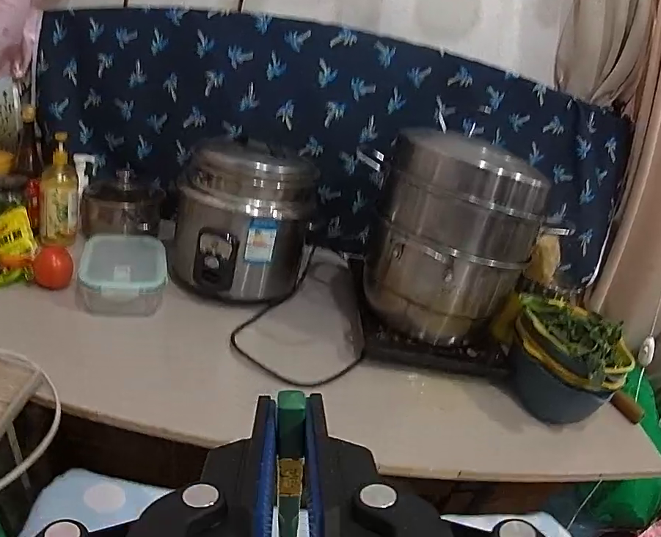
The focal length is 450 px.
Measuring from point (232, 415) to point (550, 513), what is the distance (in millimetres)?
823

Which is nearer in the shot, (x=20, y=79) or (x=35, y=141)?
(x=35, y=141)

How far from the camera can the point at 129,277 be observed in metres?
0.655

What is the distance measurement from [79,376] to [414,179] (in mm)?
558

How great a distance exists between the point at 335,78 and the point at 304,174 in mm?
284

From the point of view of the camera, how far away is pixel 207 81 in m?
0.883

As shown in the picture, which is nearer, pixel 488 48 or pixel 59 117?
pixel 59 117

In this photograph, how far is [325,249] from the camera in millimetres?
1109

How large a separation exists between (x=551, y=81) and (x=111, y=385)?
47.22 inches

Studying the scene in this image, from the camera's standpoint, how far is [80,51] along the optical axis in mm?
831

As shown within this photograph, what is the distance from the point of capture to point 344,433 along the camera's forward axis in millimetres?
564

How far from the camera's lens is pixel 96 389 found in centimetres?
50.9

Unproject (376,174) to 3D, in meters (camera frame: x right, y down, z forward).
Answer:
(0.106, -0.213, 1.001)

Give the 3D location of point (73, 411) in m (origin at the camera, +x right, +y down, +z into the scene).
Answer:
(-0.316, 0.177, 0.473)

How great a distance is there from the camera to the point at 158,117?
3.037 feet

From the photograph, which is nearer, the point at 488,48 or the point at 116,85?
the point at 116,85

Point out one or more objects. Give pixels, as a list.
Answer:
- dark green chopstick [289,519]

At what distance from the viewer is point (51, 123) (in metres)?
0.889
